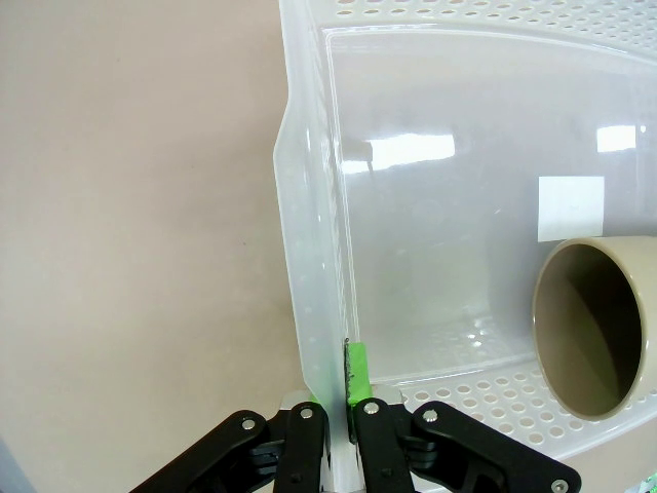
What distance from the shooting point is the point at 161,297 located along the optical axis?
0.703ft

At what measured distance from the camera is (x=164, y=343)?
222 millimetres

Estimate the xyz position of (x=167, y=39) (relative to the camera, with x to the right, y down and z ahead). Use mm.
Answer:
(-94, -124, 179)

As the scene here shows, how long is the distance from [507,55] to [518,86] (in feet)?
0.06

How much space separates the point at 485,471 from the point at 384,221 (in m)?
0.13

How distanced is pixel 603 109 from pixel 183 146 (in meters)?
0.24

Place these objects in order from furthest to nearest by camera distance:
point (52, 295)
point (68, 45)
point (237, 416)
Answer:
point (52, 295)
point (68, 45)
point (237, 416)

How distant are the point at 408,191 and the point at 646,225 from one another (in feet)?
0.54

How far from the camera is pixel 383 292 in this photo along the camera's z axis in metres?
0.20

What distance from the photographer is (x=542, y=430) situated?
0.15 metres

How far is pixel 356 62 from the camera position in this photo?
16.7 cm

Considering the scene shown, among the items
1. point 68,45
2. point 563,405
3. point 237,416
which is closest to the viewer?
point 237,416

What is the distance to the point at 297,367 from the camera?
0.22m

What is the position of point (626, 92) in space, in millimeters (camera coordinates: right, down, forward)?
(182, -97, 158)

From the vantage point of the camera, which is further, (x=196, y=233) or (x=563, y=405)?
(x=196, y=233)

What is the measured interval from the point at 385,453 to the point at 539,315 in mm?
148

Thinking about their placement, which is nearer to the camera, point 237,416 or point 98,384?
point 237,416

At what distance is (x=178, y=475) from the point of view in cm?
7.3

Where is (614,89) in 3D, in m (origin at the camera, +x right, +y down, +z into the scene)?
(0.171, -0.097, 0.159)

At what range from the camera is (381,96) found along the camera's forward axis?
0.17m

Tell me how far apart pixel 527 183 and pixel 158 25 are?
0.753ft

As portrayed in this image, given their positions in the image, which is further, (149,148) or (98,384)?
(98,384)

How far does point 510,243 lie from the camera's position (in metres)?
0.19
